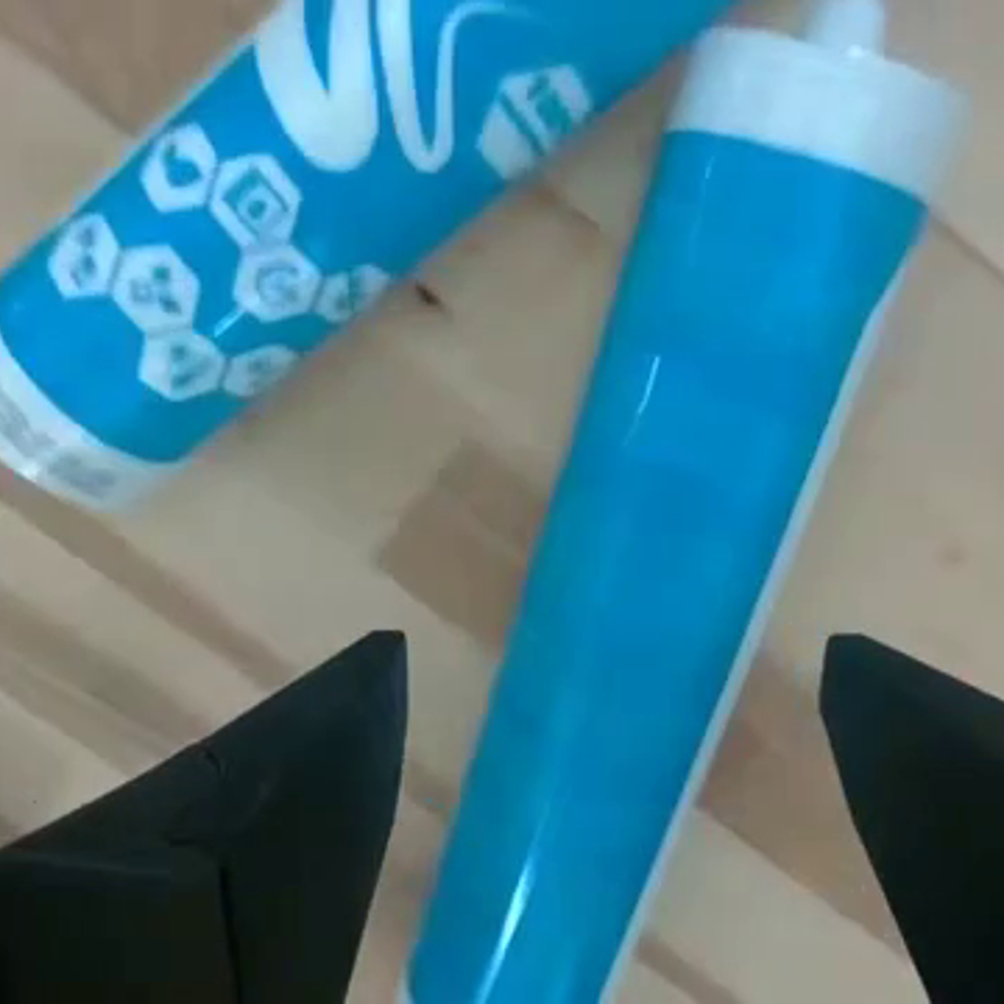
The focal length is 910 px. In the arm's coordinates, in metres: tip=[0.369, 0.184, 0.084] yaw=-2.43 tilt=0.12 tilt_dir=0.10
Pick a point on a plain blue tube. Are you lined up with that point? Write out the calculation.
Plain blue tube: at (681, 478)
Where the gripper would land: (621, 525)
Gap right in the picture ≈ 0.011 m
Gap up in the picture ≈ 0.009 m
Picture right, in the arm's axes = (cos(yaw), sin(yaw)) = (cos(-2.43), sin(-2.43)) = (-0.757, -0.653)
Picture up, in the arm's axes = (-sin(yaw), cos(yaw)) = (0.653, -0.757)
Move = gap right × picture right + gap up × picture up = 0.011 × (-0.757, -0.653) + 0.009 × (0.653, -0.757) = (-0.002, -0.014) m
Goal = tip + move = (0.369, 0.184) + (-0.002, -0.014) = (0.367, 0.170) m
Length of the move = √((-0.002)² + (-0.014)²) = 0.014 m
Lined up (within 0.02 m)? 0.014 < 0.02, so yes
